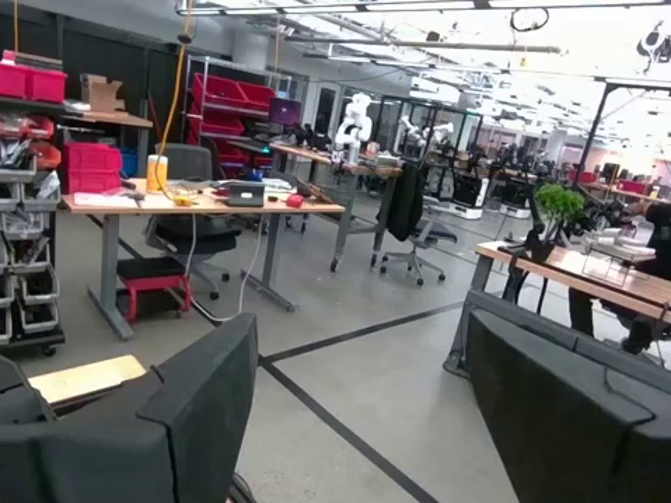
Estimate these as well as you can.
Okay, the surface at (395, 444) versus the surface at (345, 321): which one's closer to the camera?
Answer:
Going with the surface at (395, 444).
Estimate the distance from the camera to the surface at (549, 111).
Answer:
The camera is 5.54 m from the surface at (549, 111).
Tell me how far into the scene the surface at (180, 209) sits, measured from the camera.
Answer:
The depth is 2.40 m.
